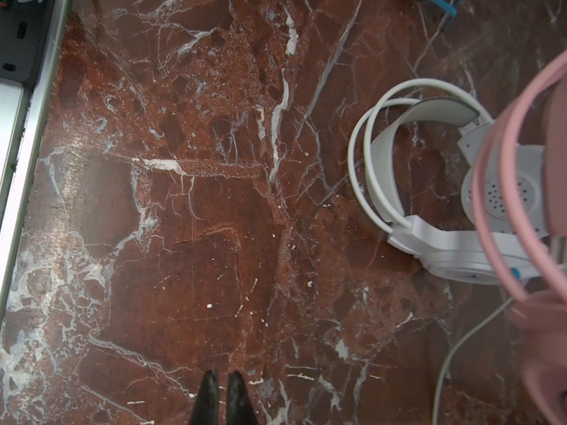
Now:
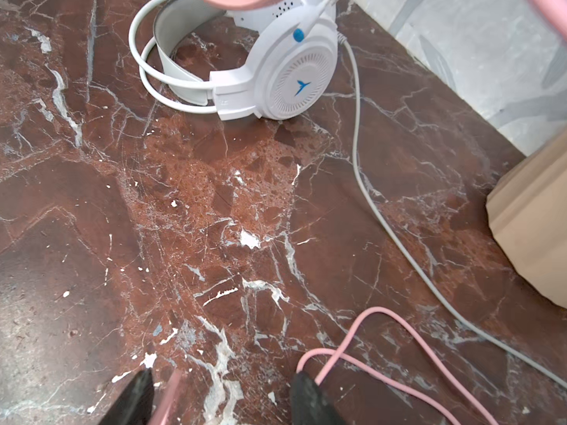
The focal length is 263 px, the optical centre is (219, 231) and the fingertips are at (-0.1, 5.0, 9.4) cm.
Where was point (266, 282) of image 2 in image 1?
[334, 388]
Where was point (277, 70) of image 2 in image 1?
[469, 265]
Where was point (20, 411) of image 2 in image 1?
[152, 368]
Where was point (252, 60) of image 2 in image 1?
[456, 240]
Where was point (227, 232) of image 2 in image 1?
[331, 333]
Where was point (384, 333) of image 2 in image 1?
out of view
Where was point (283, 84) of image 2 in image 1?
[460, 270]
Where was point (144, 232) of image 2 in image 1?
[279, 293]
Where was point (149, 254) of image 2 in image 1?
[274, 313]
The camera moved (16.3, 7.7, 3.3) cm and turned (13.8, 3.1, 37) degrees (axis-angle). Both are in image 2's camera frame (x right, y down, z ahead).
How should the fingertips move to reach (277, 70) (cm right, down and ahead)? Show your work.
In image 1: (469, 265)
Lens distortion: small
With the camera's turn undone = (469, 265) rotated by (-13.8, -3.1, -37) degrees = (432, 176)
Disparity in x = 432 - 277 = 155 px
Pixels from centre = 432 - 219 = 213 px
Depth = (focal length * move right - pixels from centre * move ahead) / disparity = (263 * 16.3 - 213 * 3.3) / 155 = (4286.9 - 702.9) / 155 = 3584 / 155 = 23.1 cm
Right of the camera ≈ 5.2 cm
Down from the camera ≈ -13.2 cm
Offset = (right, down, depth) - fingertips = (5.2, -13.2, 23.1) - (-0.1, 5.0, 9.4) = (5.3, -18.2, 13.7) cm
Is that point where the fingertips would close? no
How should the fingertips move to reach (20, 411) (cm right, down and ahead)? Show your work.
In image 1: (152, 368)
Lens distortion: small
With the camera's turn undone = (152, 368) rotated by (-13.8, -3.1, -37) degrees = (262, 481)
Disparity in x = 262 - 20 = 242 px
Pixels from centre = 262 - 219 = 43 px
Depth = (focal length * move right - pixels from centre * move ahead) / disparity = (263 * 16.3 - 43 * 3.3) / 242 = (4286.9 - 141.9) / 242 = 4145 / 242 = 17.1 cm
Right of the camera ≈ -12.9 cm
Down from the camera ≈ 11.0 cm
Offset = (right, down, depth) - fingertips = (-12.9, 11.0, 17.1) - (-0.1, 5.0, 9.4) = (-12.8, 6.0, 7.7) cm
Is that point where the fingertips would close? no
